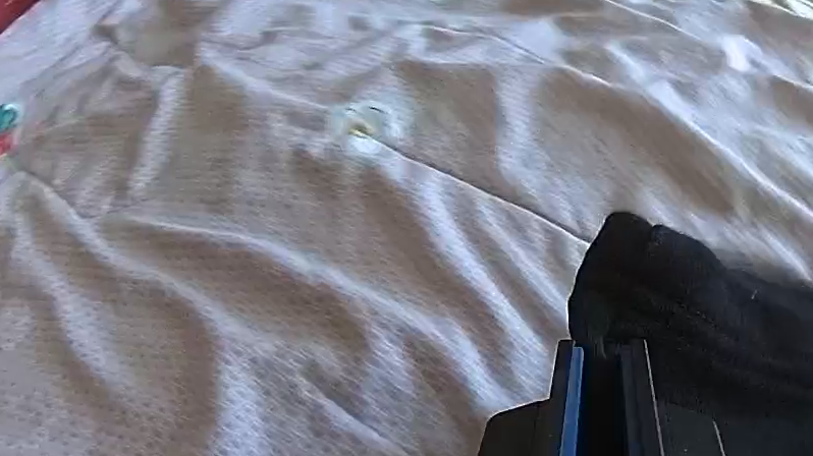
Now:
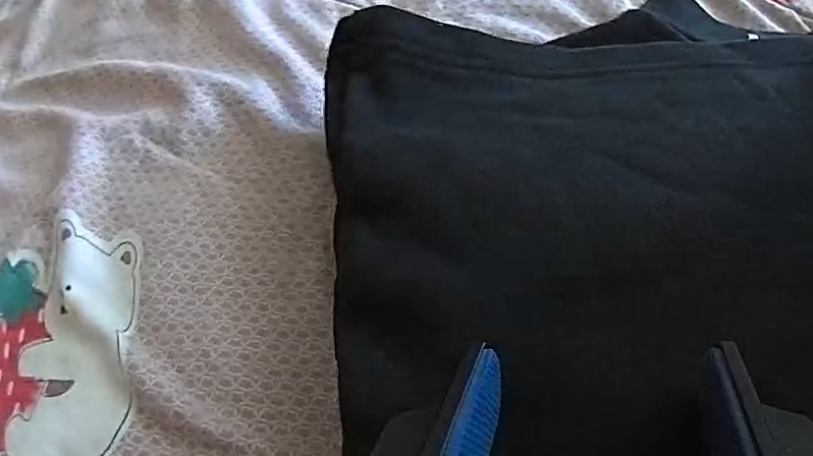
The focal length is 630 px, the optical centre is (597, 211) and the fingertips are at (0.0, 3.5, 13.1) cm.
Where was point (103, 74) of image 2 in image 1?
[243, 259]
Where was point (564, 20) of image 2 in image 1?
[795, 282]
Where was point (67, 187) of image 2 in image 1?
[217, 447]
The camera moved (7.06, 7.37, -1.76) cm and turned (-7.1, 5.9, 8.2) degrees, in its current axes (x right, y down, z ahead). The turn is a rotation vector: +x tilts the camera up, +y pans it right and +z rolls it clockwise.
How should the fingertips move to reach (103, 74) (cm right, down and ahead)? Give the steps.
In image 1: (243, 259)
Lens distortion: too large to triangulate
Depth ~ 21.0 cm
Right of the camera ~ -21.9 cm
Down from the camera ~ -6.1 cm
From the fingertips = (right, down, depth) - fingertips = (-21.9, -6.1, 21.0) - (0.0, 3.5, 13.1) = (-21.9, -9.6, 7.9) cm
Would the fingertips close on that exact spot? no
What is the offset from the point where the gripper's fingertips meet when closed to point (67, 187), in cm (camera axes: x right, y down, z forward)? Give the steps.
In image 1: (217, 447)
Lens distortion: too large to triangulate
Depth ~ 16.7 cm
Right of the camera ~ -19.2 cm
Down from the camera ~ -0.9 cm
From the fingertips = (right, down, depth) - fingertips = (-19.2, -0.9, 16.7) - (0.0, 3.5, 13.1) = (-19.2, -4.4, 3.6) cm
Would the fingertips close on that exact spot? no
